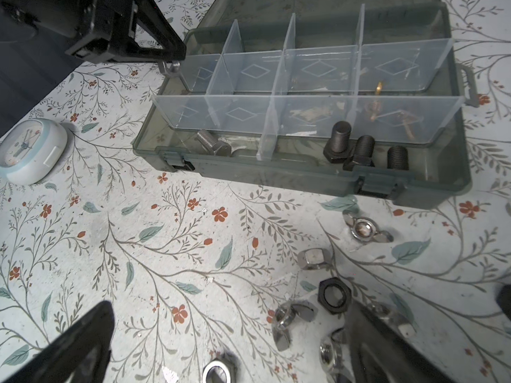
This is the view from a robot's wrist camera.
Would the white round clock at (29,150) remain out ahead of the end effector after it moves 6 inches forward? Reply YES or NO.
YES
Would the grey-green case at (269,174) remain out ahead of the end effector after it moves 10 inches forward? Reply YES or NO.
NO
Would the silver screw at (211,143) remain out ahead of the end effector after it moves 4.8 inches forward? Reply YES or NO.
YES
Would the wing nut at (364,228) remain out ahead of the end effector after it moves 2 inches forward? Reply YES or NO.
YES
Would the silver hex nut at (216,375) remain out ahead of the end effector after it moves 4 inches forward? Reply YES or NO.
NO
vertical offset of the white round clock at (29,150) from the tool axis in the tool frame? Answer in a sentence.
The TCP, moving up or down in the end effector's frame to center on the white round clock at (29,150), needs to go 0.9 inches down.
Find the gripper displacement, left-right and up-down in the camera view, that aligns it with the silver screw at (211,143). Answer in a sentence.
1.0 inches left and 0.2 inches up should do it.
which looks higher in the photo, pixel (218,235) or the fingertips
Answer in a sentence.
In the photo, pixel (218,235) appears higher than the fingertips.
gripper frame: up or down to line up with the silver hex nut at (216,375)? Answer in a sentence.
In the tool frame, the vertical direction toward the silver hex nut at (216,375) is down.
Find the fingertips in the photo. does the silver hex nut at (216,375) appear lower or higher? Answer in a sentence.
In the photo, the silver hex nut at (216,375) appears lower than the fingertips.
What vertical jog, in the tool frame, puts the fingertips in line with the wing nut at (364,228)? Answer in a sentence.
The TCP, moving up or down in the tool frame to center on the wing nut at (364,228), needs to go 1.5 inches down.
